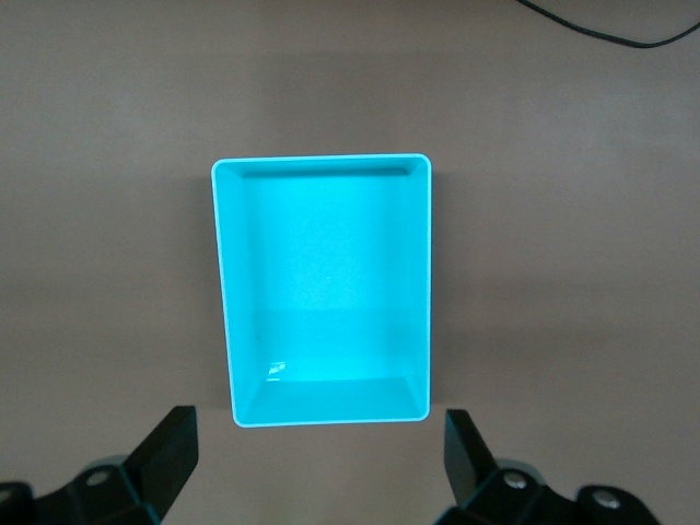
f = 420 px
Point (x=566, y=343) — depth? Around 611 millimetres
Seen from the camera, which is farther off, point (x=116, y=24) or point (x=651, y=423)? Point (x=651, y=423)
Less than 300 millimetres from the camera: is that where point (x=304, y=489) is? No
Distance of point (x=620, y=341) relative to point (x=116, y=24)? Around 807 millimetres
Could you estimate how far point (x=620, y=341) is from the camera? Around 611 millimetres
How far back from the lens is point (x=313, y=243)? Around 579 millimetres
